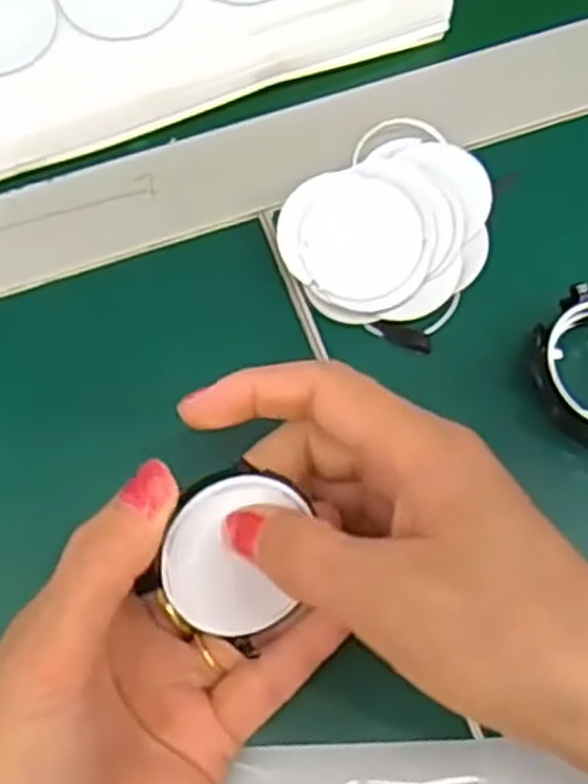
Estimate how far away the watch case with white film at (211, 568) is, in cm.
24.0
